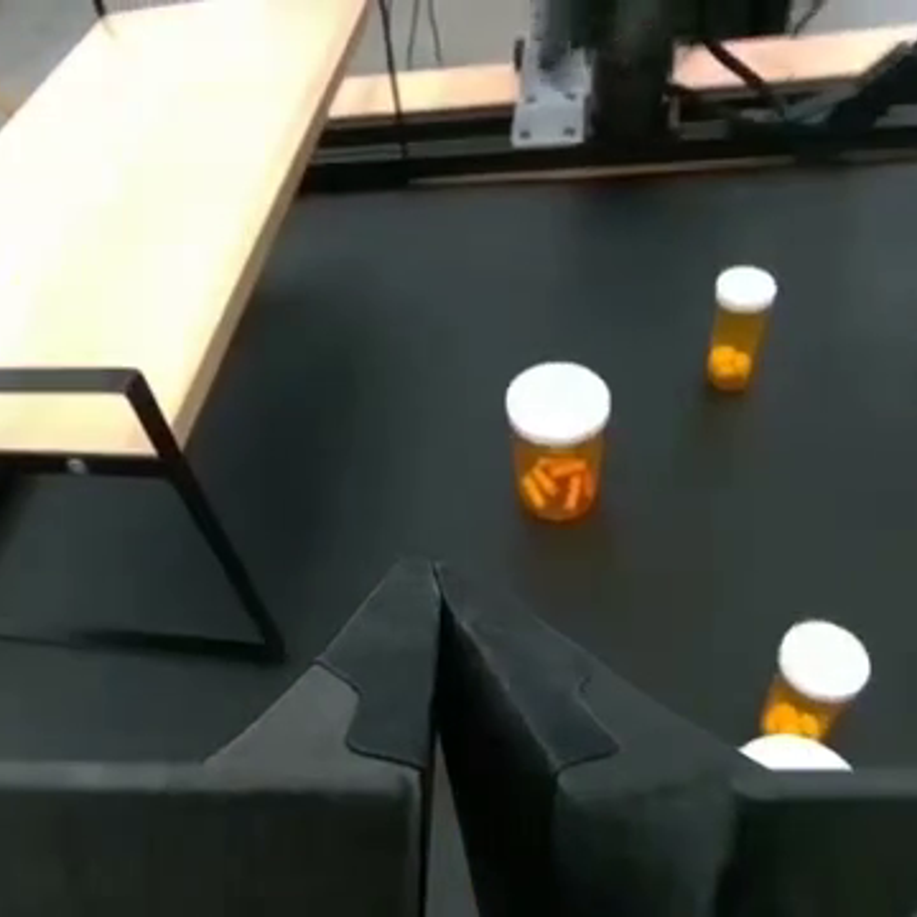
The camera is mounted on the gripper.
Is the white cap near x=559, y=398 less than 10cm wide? Yes.
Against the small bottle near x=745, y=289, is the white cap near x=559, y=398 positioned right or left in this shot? Left.
